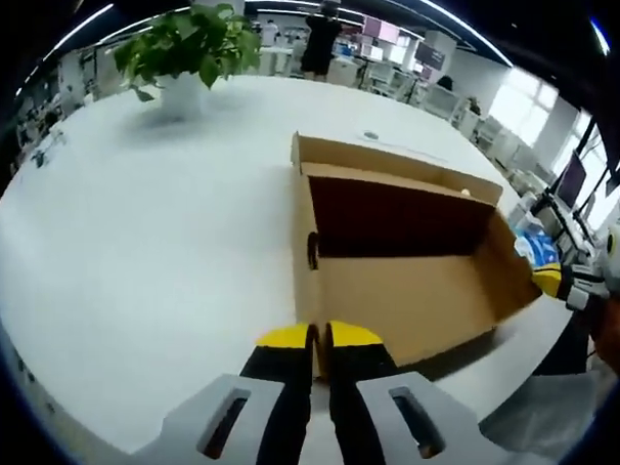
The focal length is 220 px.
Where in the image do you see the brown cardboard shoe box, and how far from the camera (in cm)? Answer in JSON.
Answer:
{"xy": [416, 290], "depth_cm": 22.0}

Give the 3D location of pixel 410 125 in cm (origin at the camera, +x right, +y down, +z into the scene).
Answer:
(36.1, -38.7, 64.9)

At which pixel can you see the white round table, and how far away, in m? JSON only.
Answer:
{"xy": [149, 219], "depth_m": 0.227}

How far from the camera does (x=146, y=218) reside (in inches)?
8.90

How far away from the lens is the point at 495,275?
227 millimetres

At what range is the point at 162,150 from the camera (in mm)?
325

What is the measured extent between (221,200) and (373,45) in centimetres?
367.0

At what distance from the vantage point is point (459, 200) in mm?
222

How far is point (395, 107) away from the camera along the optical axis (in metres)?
0.788

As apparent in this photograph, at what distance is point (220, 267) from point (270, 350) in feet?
0.489

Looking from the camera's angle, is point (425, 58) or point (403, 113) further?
point (425, 58)

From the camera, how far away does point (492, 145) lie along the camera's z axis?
3042mm

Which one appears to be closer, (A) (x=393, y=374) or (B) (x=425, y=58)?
(A) (x=393, y=374)

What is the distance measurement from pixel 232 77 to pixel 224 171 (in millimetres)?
775

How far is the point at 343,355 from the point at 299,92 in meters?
0.794

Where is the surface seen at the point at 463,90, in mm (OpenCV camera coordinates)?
(3897, -3633, 3543)

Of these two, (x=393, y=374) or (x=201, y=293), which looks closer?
(x=393, y=374)

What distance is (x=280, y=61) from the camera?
2274mm

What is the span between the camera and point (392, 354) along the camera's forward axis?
0.553ft
